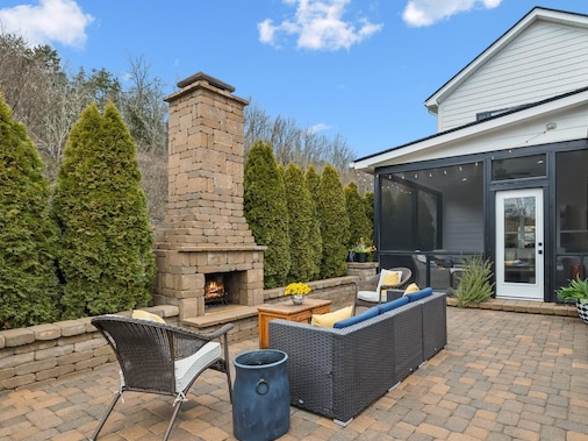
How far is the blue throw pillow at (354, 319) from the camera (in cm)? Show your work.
Endpoints: (333, 328), (379, 309)
Physical size: about 38.3 cm
Apparent size = sqrt((379 - 333)^2 + (328 - 309)^2) = 50 px
Focal length: about 370 px
Distance = focal length * physical size / apparent size = 370 * 38.3 / 50 = 283.4 cm
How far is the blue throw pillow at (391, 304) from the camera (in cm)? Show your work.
Endpoints: (378, 310), (409, 298)
Physical size: about 30.9 cm
Apparent size = sqrt((409 - 378)^2 + (310 - 298)^2) = 33 px
Distance = focal length * physical size / apparent size = 370 * 30.9 / 33 = 346.5 cm
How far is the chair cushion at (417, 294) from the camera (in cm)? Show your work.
Endpoints: (407, 298), (433, 290)
Physical size: about 28.1 cm
Apparent size = sqrt((433 - 407)^2 + (298 - 290)^2) = 27 px
Distance = focal length * physical size / apparent size = 370 * 28.1 / 27 = 385.1 cm
